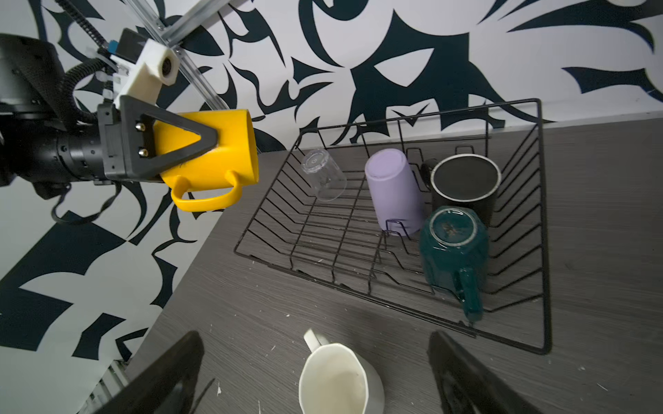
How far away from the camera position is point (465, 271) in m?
0.257

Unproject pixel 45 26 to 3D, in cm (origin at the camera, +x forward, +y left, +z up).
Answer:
(47.6, 56.2, 35.1)

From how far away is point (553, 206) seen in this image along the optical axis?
356 mm

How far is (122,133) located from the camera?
201 millimetres

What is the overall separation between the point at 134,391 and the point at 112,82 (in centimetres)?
30.7

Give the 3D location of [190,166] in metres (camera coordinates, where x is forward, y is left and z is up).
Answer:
(0.233, 0.129, 0.039)

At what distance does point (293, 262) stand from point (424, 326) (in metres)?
0.279

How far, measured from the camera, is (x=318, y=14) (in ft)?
1.528

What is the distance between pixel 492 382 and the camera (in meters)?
0.067

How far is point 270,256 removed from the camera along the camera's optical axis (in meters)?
0.555

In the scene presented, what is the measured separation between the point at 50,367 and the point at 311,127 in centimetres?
81.3

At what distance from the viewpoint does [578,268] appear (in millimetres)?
305

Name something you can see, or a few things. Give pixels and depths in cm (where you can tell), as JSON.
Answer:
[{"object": "clear glass", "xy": [323, 175]}, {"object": "white faceted mug", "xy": [336, 379], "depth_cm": 32.7}, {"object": "upturned dark-green mug", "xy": [453, 247], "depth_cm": 25.3}]

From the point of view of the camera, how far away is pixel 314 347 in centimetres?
30.1

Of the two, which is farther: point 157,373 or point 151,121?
point 151,121

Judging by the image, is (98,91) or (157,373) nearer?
(157,373)

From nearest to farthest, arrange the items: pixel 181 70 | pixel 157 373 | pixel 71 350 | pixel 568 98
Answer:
pixel 157 373 < pixel 568 98 < pixel 71 350 < pixel 181 70

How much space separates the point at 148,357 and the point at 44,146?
528mm
